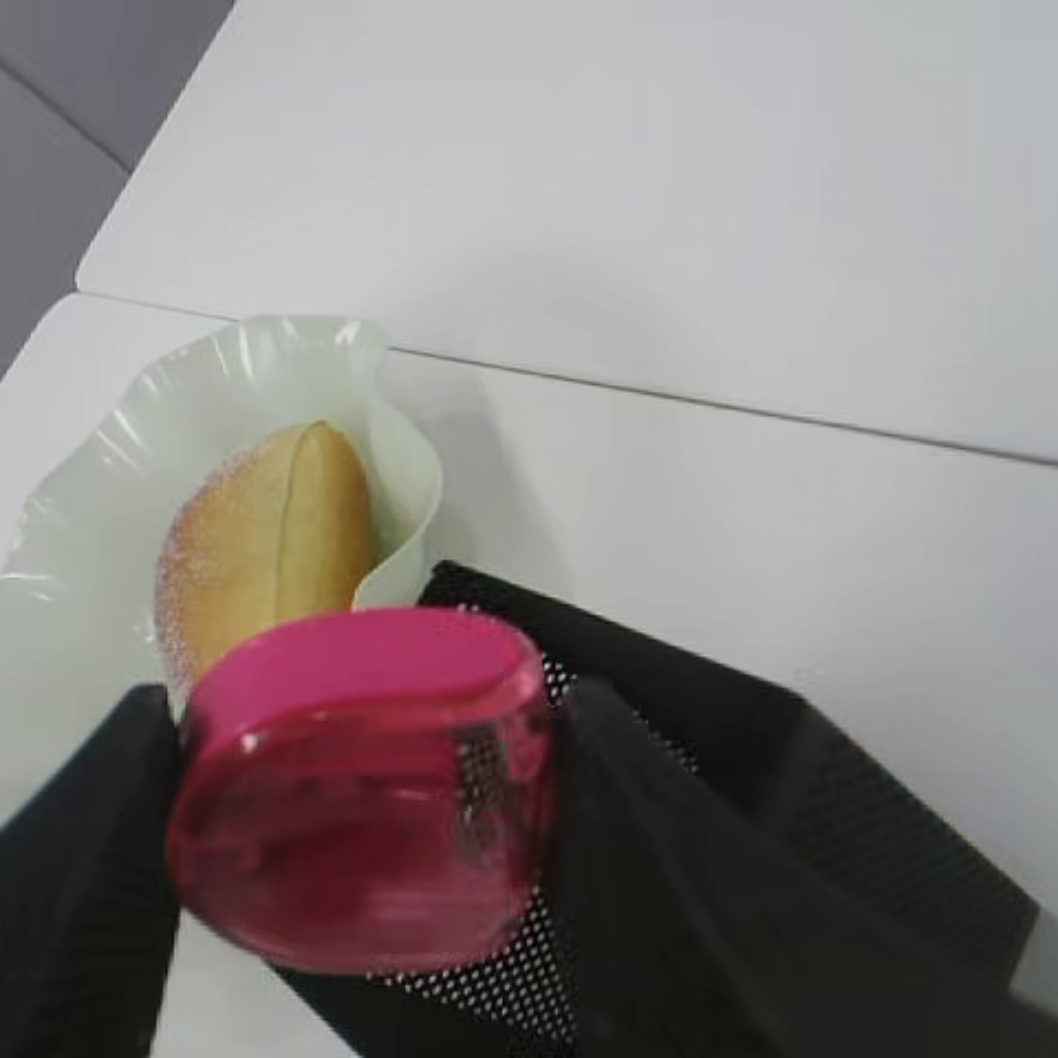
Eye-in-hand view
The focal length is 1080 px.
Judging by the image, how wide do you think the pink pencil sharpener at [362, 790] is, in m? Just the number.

0.036

